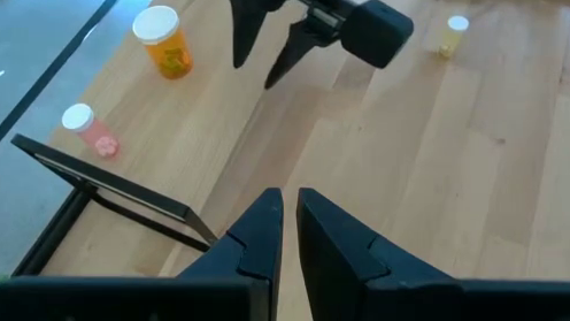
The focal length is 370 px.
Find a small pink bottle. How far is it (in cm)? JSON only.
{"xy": [79, 120], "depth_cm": 32.6}
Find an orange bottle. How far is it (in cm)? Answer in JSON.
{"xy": [155, 27], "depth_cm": 36.0}
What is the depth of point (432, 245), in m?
0.427
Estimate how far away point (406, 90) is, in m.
0.531
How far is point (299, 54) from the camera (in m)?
0.295
